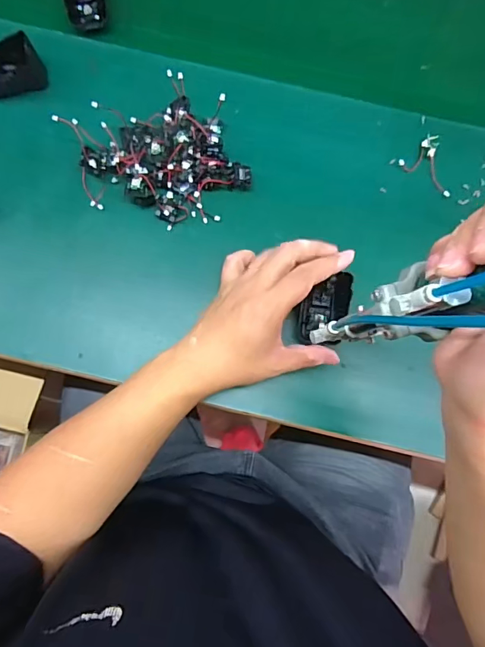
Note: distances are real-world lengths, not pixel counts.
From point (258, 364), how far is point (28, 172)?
30.8cm

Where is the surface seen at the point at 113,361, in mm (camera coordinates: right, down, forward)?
(-128, 38, 433)

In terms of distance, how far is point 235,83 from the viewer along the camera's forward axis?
47.7 cm

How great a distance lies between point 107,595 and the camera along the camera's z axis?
0.281m

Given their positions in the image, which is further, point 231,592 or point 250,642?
point 231,592

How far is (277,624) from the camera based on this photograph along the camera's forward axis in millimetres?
280

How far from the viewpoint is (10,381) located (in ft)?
2.687

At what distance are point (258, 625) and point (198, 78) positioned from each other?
1.590 ft

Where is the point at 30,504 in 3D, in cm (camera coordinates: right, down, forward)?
(-16.6, 14.2, 33.5)

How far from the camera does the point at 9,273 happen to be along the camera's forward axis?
0.444 m

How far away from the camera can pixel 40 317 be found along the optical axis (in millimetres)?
441

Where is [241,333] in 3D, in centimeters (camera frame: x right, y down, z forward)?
(-0.1, 0.9, 38.0)

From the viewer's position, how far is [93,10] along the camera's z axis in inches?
18.83

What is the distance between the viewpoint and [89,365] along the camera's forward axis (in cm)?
43.0

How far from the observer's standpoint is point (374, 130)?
485 millimetres

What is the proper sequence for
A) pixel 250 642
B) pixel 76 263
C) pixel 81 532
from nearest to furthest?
pixel 250 642 → pixel 81 532 → pixel 76 263

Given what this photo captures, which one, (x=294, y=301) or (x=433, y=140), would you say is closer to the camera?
(x=294, y=301)

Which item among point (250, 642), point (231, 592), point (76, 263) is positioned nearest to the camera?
point (250, 642)

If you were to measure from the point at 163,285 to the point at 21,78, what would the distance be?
0.262 metres

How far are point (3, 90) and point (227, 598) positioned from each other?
514 mm

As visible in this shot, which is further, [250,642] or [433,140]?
[433,140]

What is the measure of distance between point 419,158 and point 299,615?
0.432 metres

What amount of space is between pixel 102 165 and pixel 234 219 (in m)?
0.143
